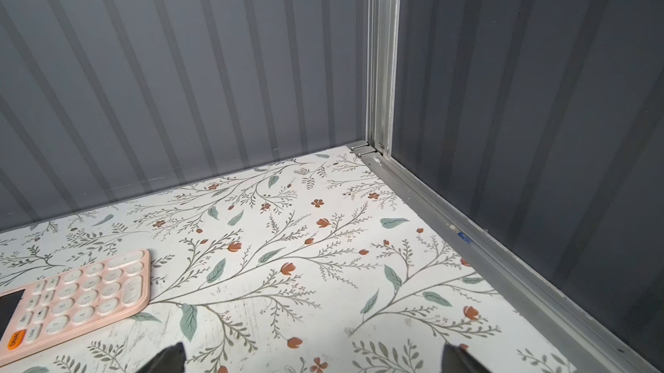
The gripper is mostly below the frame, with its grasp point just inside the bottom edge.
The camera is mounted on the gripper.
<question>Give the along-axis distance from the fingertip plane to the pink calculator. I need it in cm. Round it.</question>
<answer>Approximately 12 cm.</answer>
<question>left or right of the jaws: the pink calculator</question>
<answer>Left, no doubt.</answer>
